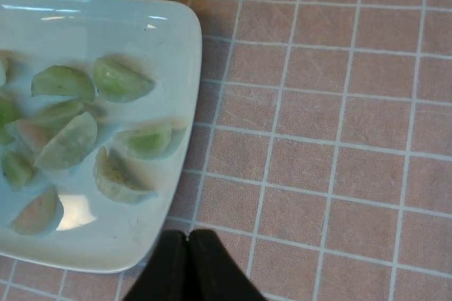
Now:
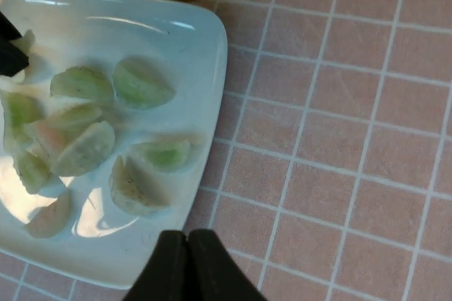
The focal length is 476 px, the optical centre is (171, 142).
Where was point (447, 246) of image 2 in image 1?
[428, 202]
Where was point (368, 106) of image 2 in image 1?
[340, 79]
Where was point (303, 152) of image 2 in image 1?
[282, 128]
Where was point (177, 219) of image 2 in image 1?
[163, 202]
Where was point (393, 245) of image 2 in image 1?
[377, 207]
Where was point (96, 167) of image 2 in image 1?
[80, 161]
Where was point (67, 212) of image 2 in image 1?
[53, 205]
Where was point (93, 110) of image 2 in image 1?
[75, 105]
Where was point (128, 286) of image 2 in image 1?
[121, 272]
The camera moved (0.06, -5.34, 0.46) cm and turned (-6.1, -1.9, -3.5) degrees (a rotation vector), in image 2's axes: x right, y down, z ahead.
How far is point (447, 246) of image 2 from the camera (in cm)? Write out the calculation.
In image 1: (428, 202)
Lens distortion: small
Without the rotation = (428, 202) rotated by (6.1, 1.9, 3.5) degrees = (444, 168)
Shift in y = 168 - 246 = -78 px
Pixels from centre = 168 - 142 = 26 px
Depth = (focal length * move down - pixels from centre * move ahead) / shift = (476 * (-5.34) - 26 * 0.46) / (-78) = (-2541.84 - 11.96) / (-78) = -2553.8 / (-78) = 32.7 cm
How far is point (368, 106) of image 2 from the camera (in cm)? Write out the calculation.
In image 1: (340, 79)
Lens distortion: small
Without the rotation = (340, 79) rotated by (6.1, 1.9, 3.5) degrees = (367, 37)
Shift in y = 37 - 106 = -69 px
Pixels from centre = 37 - 142 = -105 px
Depth = (focal length * move down - pixels from centre * move ahead) / shift = (476 * (-5.34) - (-105) * 0.46) / (-69) = (-2541.84 - (-48.3)) / (-69) = -2493.54 / (-69) = 36.1 cm
